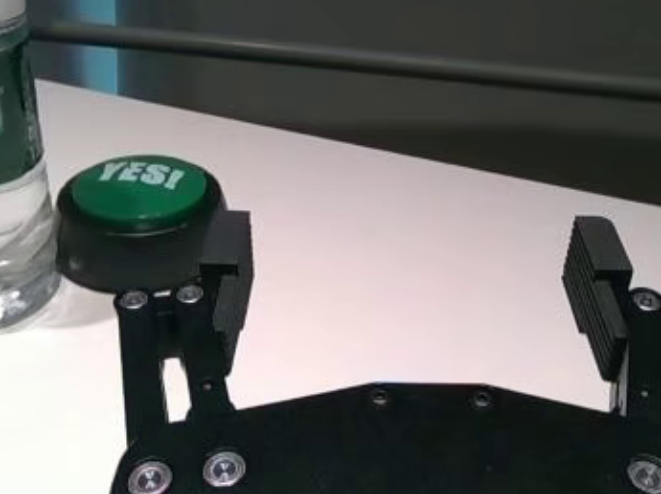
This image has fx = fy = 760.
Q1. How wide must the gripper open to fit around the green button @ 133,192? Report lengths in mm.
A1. Approximately 59 mm.

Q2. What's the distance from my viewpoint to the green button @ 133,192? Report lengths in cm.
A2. Approximately 33.9 cm.

